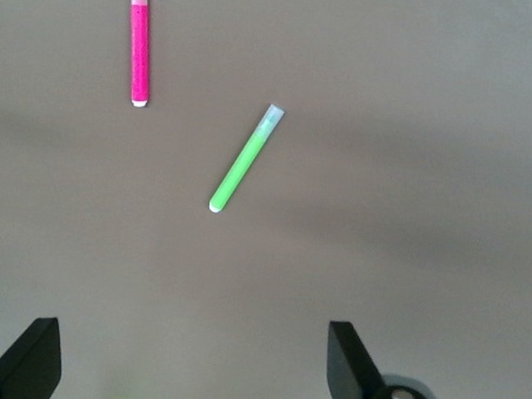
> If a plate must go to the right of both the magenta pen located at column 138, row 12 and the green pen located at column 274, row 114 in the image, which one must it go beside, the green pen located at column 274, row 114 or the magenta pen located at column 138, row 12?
the green pen
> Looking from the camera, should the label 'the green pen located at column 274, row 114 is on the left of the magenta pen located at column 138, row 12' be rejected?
yes
